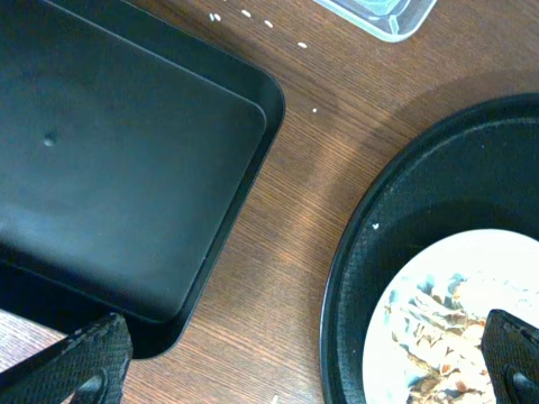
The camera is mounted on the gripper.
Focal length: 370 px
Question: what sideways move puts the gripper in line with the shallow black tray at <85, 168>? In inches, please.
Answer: left by 5.9

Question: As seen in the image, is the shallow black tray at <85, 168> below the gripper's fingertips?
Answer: no

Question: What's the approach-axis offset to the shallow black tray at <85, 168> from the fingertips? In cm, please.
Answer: 15.6

